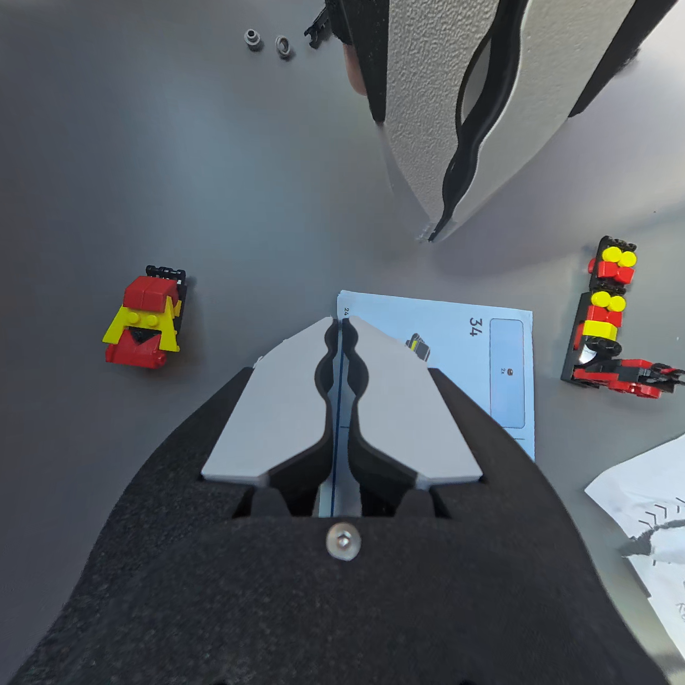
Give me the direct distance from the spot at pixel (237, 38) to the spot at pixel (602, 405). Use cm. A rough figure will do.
I get 27 centimetres.
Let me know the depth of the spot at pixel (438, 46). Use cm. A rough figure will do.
7 centimetres or so.
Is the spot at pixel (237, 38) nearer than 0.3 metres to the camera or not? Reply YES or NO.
YES
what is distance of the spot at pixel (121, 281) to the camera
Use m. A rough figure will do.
Somewhere near 0.14 metres.
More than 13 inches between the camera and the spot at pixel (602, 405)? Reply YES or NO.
NO
